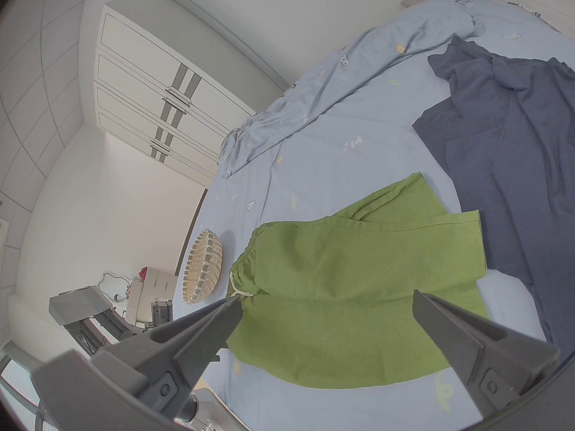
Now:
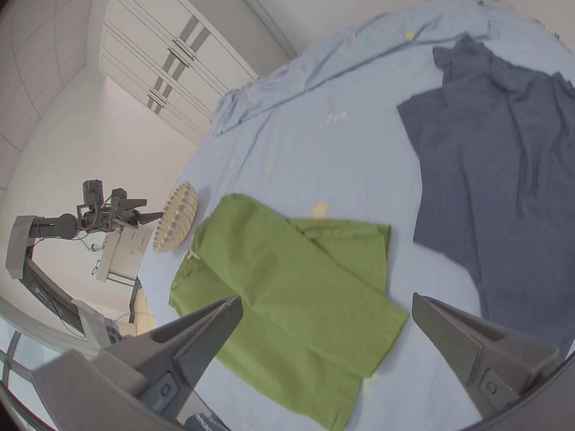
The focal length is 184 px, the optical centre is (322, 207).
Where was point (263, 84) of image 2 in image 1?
[265, 120]
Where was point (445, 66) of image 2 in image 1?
[449, 76]
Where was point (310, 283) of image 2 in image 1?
[369, 322]
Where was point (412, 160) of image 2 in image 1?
[443, 180]
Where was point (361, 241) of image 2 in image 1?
[414, 272]
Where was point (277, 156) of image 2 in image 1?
[299, 194]
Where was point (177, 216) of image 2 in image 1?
[205, 266]
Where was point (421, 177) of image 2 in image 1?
[458, 196]
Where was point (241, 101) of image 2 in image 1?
[245, 140]
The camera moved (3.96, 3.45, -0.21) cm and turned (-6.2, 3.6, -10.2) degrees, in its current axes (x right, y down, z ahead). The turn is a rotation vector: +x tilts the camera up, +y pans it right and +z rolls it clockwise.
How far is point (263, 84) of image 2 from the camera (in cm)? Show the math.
Match in image 1: (265, 120)
Lens distortion: too large to triangulate
Depth by eye ≈ 69.9 cm
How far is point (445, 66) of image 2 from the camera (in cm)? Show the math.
Match in image 1: (449, 76)
Lens distortion: too large to triangulate
Depth by eye ≈ 27.5 cm
